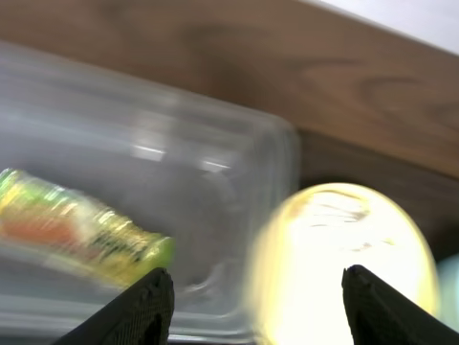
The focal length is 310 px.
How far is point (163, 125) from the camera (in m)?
0.286
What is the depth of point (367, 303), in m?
0.078
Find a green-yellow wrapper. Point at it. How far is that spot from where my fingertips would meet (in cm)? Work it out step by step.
Where the fingertips would meet: at (251, 283), depth ~ 9.5 cm
Green-yellow wrapper: at (36, 223), depth ~ 22.3 cm
Ahead = object depth - fingertip depth = 22.3 - 9.5 = 12.8 cm
Right of the fingertips ~ -15.7 cm
Down from the fingertips ~ 0.3 cm
Total distance = sqrt(ahead**2 + right**2 + down**2) = sqrt(12.8**2 + (-15.7)**2 + 0.3**2) = 20.3 cm
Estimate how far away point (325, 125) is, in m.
0.340
